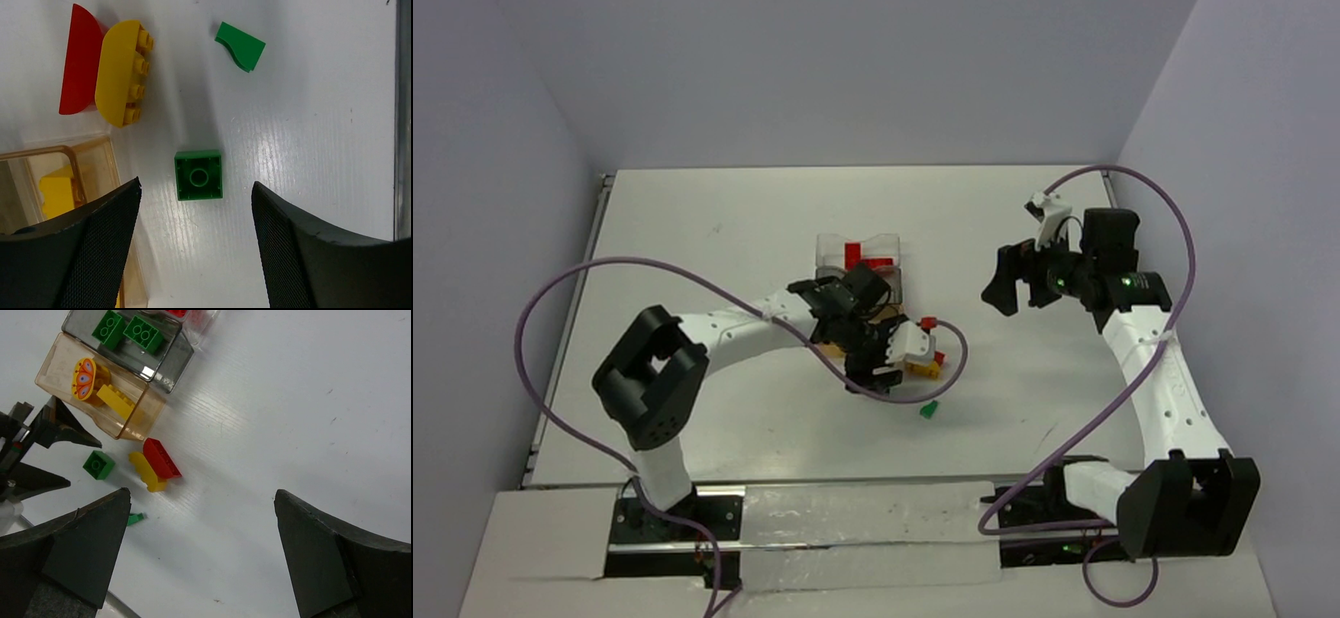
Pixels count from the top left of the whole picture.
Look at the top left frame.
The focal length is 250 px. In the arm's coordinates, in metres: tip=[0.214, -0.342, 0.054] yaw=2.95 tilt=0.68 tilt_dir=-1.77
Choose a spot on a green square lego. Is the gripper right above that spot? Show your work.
Green square lego: pixel (199, 174)
Spot straight below the gripper: (196, 173)
Error right in the picture ≈ 0.002 m
Error up in the picture ≈ -0.002 m
Picture right, in the arm's axes = (cos(yaw), sin(yaw)) = (cos(2.95), sin(2.95)) = (-0.982, 0.190)
Picture up, in the arm's axes = (-sin(yaw), cos(yaw)) = (-0.190, -0.982)
Move = error right × picture right + error up × picture up = 0.002 × (-0.982, 0.190) + (-0.002) × (-0.190, -0.982) = (-0.002, 0.002) m
New position = tip + move = (0.214, -0.342) + (-0.002, 0.002) = (0.212, -0.340) m
Distance to move = √((-0.002)² + 0.002²) = 0.003 m
Lined up (within 0.02 m)? 0.003 < 0.02, so yes
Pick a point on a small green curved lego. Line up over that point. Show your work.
Small green curved lego: pixel (240, 46)
Spot straight below the gripper: (196, 173)
Error right in the picture ≈ 0.029 m
Error up in the picture ≈ 0.084 m
Picture right, in the arm's axes = (cos(yaw), sin(yaw)) = (cos(2.95), sin(2.95)) = (-0.982, 0.190)
Picture up, in the arm's axes = (-sin(yaw), cos(yaw)) = (-0.190, -0.982)
Move = error right × picture right + error up × picture up = 0.029 × (-0.982, 0.190) + 0.084 × (-0.190, -0.982) = (-0.044, -0.077) m
New position = tip + move = (0.214, -0.342) + (-0.044, -0.077) = (0.170, -0.419) m
Distance to move = √((-0.044)² + (-0.077)²) = 0.089 m
Already lined up (within 0.02 m)? 0.089 ≥ 0.02, so no
